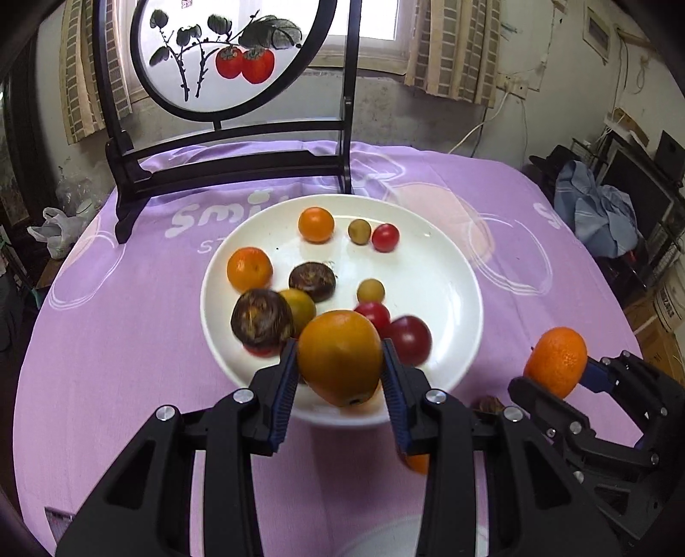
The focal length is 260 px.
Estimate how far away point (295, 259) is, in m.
0.275
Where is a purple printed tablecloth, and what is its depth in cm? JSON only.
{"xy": [129, 334], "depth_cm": 20.2}
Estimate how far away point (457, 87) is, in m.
0.583
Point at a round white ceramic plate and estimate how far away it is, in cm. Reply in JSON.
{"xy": [446, 274], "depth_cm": 26.1}
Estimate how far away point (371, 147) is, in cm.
45.1
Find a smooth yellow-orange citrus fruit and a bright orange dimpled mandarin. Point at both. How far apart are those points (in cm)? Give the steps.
Smooth yellow-orange citrus fruit: pixel (340, 357), depth ≈ 9.7 cm
Bright orange dimpled mandarin: pixel (557, 361), depth ≈ 9.3 cm
Gap in the image plane ≈ 10.9 cm
Depth gap = 9.7 - 9.3 = 0.4 cm
Straight-line distance = √(gap in the image plane² + depth gap²) = √(10.9² + 0.4²) = 10.9 cm
